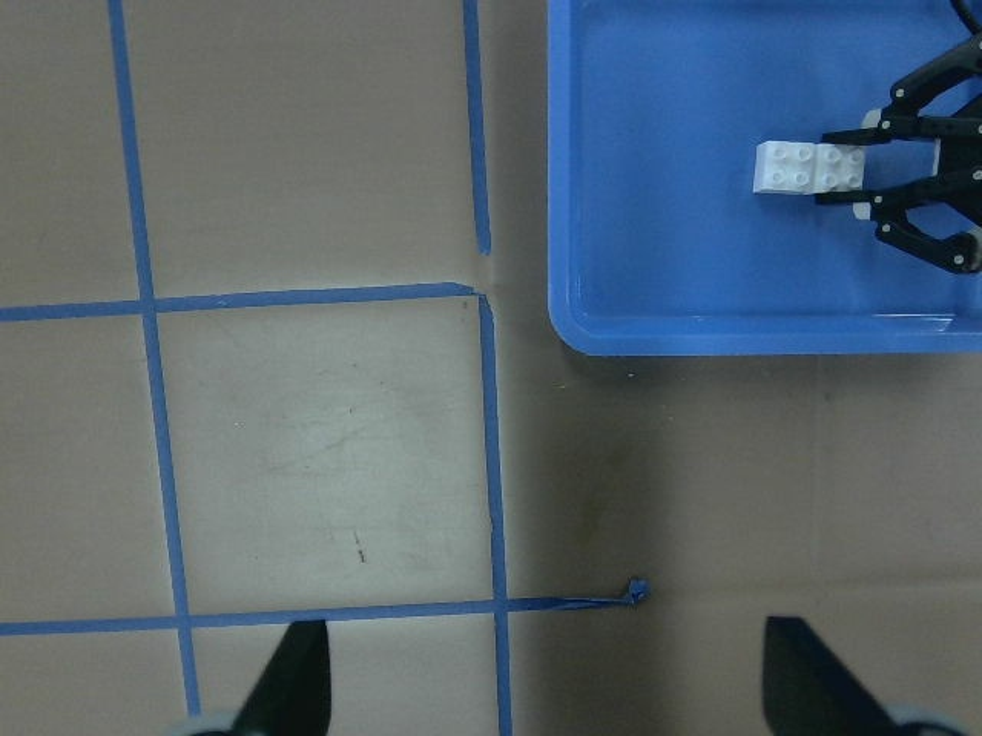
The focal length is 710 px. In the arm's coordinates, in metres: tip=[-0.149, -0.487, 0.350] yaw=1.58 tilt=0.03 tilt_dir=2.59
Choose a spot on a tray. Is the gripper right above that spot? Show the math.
Tray: at (735, 330)
Where the gripper would land: (509, 404)
Offset right in the image ≈ 0.155 m
Offset up in the image ≈ 0.052 m
Image right, in the arm's axes = (cos(yaw), sin(yaw)) = (cos(1.58), sin(1.58)) = (-0.009, 1.000)
Image up, in the arm's axes = (-sin(yaw), cos(yaw)) = (-1.000, -0.009)
Move = offset right × image right + offset up × image up = 0.155 × (-0.009, 1.000) + 0.052 × (-1.000, -0.009) = (-0.053, 0.155) m
Goal = tip + move = (-0.149, -0.487) + (-0.053, 0.155) = (-0.202, -0.332) m
Length of the move = √((-0.053)² + 0.155²) = 0.164 m
Lined up (within 0.02 m)? 0.164 ≥ 0.02, so no
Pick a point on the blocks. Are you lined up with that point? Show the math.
Blocks: at (798, 167)
Where the gripper would land: (509, 404)
Offset right in the image ≈ 0.196 m
Offset up in the image ≈ 0.159 m
Image right, in the arm's axes = (cos(yaw), sin(yaw)) = (cos(1.58), sin(1.58)) = (-0.009, 1.000)
Image up, in the arm's axes = (-sin(yaw), cos(yaw)) = (-1.000, -0.009)
Move = offset right × image right + offset up × image up = 0.196 × (-0.009, 1.000) + 0.159 × (-1.000, -0.009) = (-0.161, 0.195) m
Goal = tip + move = (-0.149, -0.487) + (-0.161, 0.195) = (-0.310, -0.292) m
Length of the move = √((-0.161)² + 0.195²) = 0.253 m
Lined up (within 0.02 m)? 0.253 ≥ 0.02, so no
